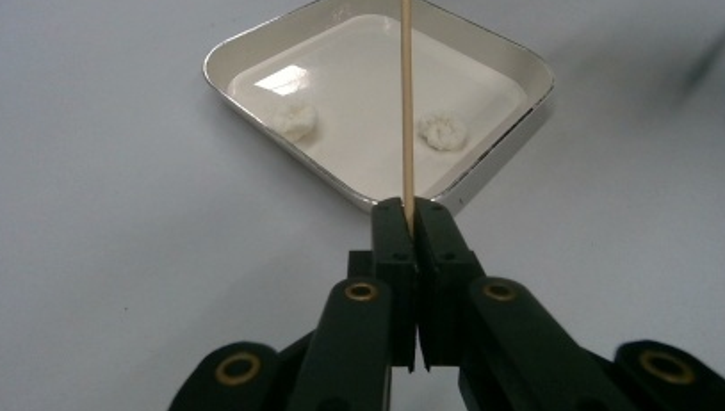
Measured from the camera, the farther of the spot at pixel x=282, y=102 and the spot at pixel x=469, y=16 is the spot at pixel x=469, y=16.
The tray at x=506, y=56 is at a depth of 23 cm.
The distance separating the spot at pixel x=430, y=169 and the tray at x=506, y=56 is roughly 10 cm.
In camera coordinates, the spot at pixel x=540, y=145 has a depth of 21 cm.
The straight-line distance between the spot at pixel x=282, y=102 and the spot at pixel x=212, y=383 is 18 cm.
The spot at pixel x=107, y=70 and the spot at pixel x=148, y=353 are 17 cm apart.
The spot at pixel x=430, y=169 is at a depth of 19 cm.
